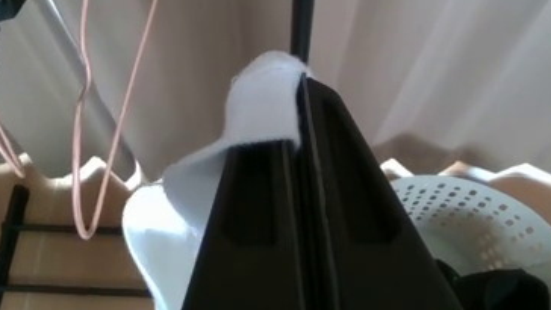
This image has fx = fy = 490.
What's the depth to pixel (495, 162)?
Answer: about 4.5 ft
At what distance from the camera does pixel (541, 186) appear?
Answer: about 4.9 ft
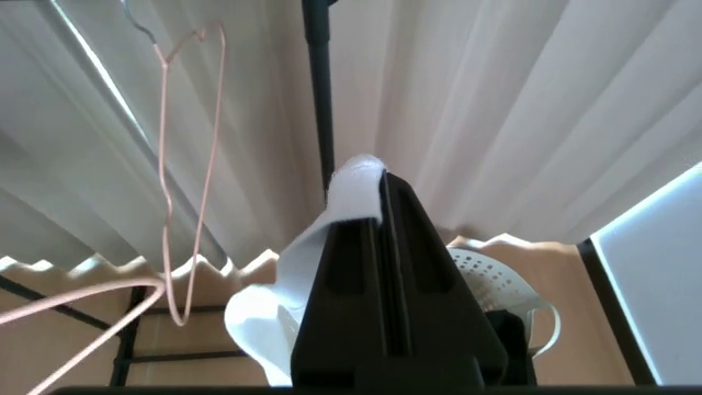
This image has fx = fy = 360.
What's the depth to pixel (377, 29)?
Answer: about 2.0 ft
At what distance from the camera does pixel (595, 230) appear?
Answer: about 4.6 ft
